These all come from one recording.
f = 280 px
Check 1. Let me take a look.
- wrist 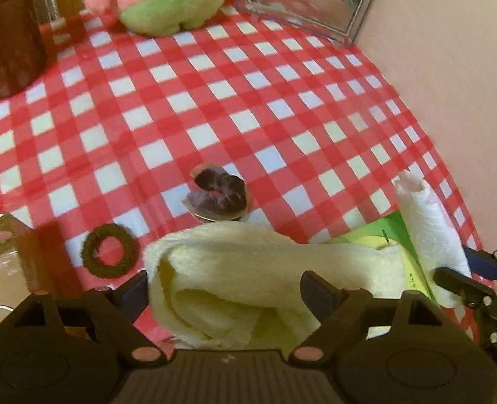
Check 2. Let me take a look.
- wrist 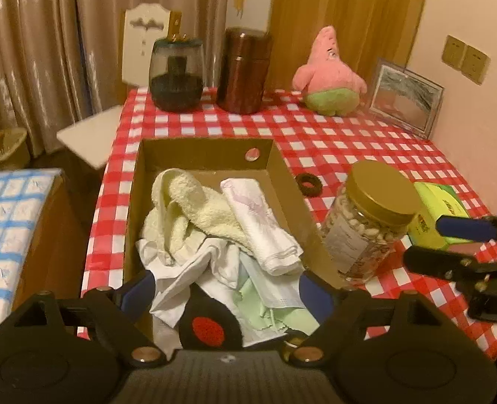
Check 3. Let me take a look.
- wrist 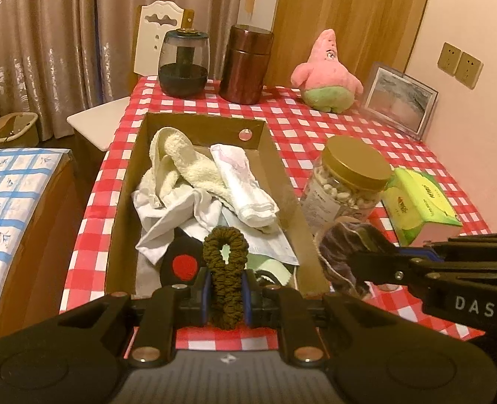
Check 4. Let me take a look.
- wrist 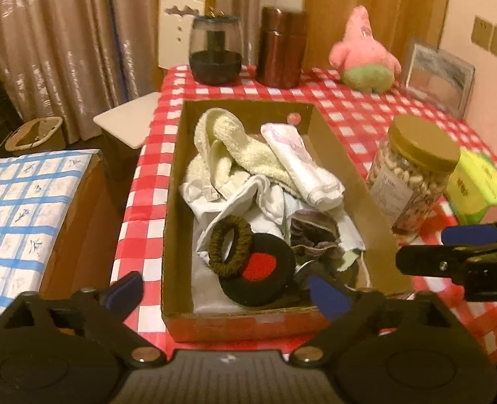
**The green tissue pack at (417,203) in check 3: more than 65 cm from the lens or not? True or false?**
false

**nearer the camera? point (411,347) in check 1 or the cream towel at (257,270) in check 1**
point (411,347) in check 1

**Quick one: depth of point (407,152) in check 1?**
37.4 cm

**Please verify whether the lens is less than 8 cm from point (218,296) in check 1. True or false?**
false

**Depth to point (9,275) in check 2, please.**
49.1 cm

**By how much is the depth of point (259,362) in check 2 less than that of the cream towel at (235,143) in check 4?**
22.4 cm

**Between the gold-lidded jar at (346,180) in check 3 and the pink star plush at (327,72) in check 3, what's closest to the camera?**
the gold-lidded jar

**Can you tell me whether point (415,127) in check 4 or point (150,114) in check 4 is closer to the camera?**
point (415,127) in check 4

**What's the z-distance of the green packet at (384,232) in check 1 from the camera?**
20.7 cm

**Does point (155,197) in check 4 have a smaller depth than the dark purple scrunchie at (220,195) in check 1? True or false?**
false

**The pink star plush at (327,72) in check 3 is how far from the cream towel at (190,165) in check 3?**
51.4 cm

